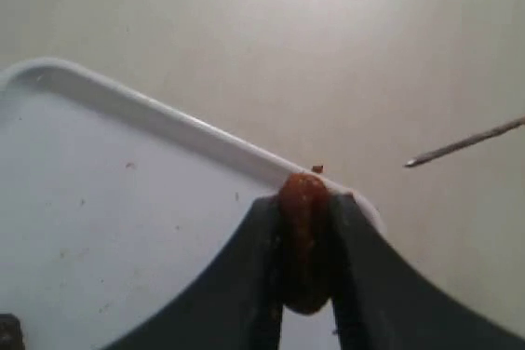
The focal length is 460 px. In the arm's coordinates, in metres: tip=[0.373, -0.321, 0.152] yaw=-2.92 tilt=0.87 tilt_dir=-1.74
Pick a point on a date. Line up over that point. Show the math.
Date: pixel (304, 231)
Spot straight below the gripper: (302, 229)
Error right in the picture ≈ -0.004 m
Error up in the picture ≈ -0.001 m
Picture right, in the arm's axes = (cos(yaw), sin(yaw)) = (cos(-2.92), sin(-2.92)) = (-0.976, -0.220)
Picture up, in the arm's axes = (-sin(yaw), cos(yaw)) = (0.220, -0.976)
Move = error right · picture right + error up · picture up = -0.004 · (-0.976, -0.220) + (-0.001) · (0.220, -0.976) = (0.004, 0.002) m
New position = tip + move = (0.373, -0.321) + (0.004, 0.002) = (0.377, -0.319) m
Length of the move = √(0.004² + 0.002²) = 0.004 m
Already lined up (within 0.02 m)? 0.004 < 0.02, so yes
